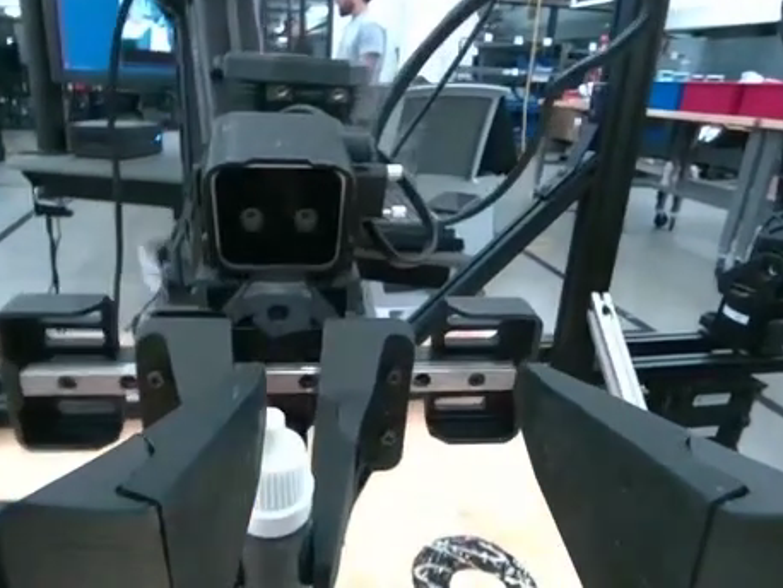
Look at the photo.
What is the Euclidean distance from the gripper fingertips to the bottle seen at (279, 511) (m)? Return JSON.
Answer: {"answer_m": 0.038}
